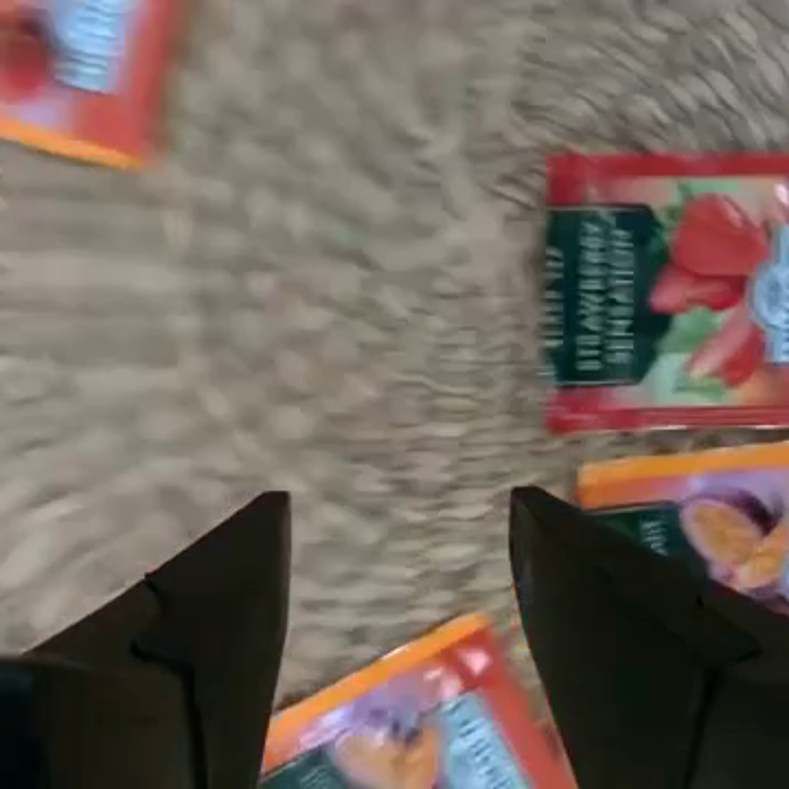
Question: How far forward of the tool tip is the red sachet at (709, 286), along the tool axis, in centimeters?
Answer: 7.0

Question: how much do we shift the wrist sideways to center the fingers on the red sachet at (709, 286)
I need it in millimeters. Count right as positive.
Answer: +77

